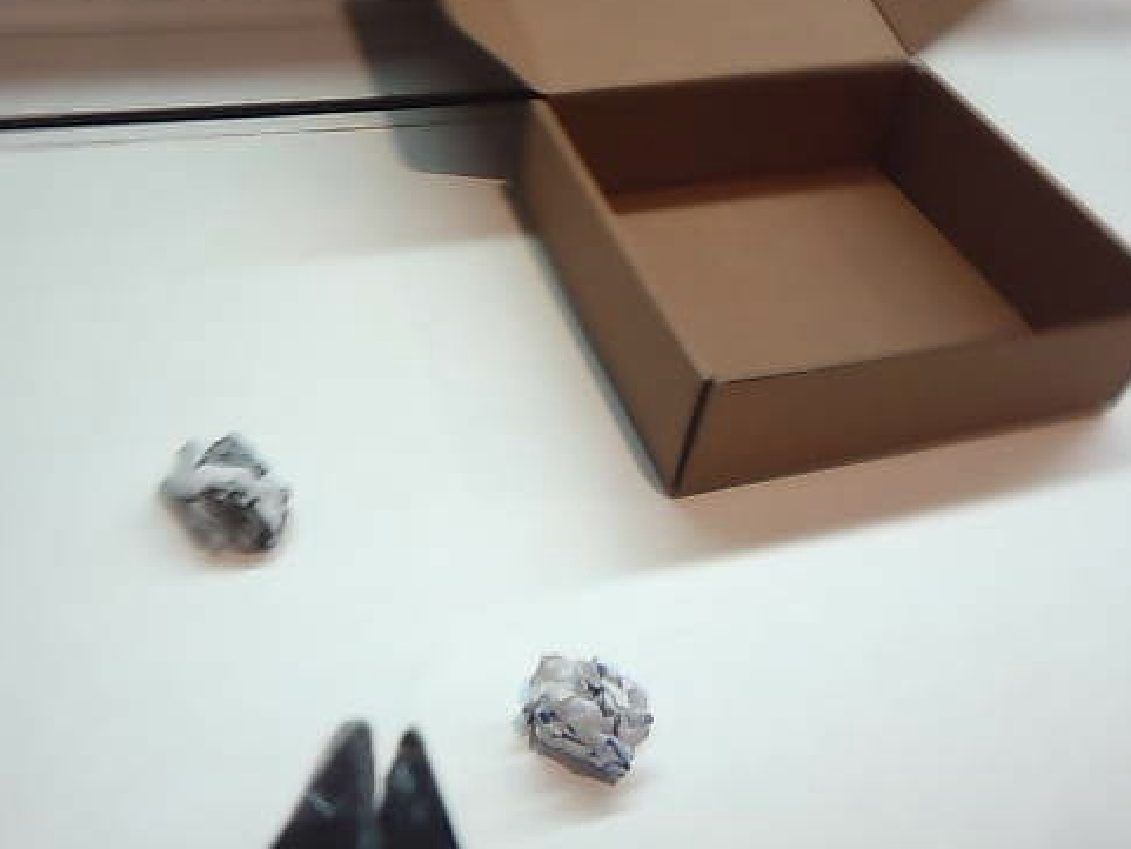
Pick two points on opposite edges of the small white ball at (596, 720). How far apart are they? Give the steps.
Real span ≈ 3.7 cm
Endpoints: (528, 687), (644, 744)
Apparent span = sqrt((644 - 528)^2 + (744 - 687)^2) = 129 px
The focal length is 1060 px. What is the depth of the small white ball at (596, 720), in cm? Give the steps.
Depth = focal length * real span / apparent span = 1060 * 3.7 / 129 = 30.4 cm
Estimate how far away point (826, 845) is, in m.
0.311
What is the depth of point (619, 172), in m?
0.520
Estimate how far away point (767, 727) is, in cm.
33.5
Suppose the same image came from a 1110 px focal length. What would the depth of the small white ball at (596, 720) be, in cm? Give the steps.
Depth = focal length * real span / apparent span = 1110 * 3.7 / 129 = 31.8 cm
